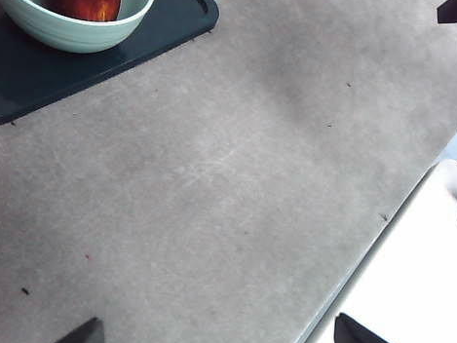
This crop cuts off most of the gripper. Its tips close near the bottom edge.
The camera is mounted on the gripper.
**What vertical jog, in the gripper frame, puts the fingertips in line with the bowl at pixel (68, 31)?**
Up: 8.7cm.

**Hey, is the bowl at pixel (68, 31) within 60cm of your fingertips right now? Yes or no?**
Yes.

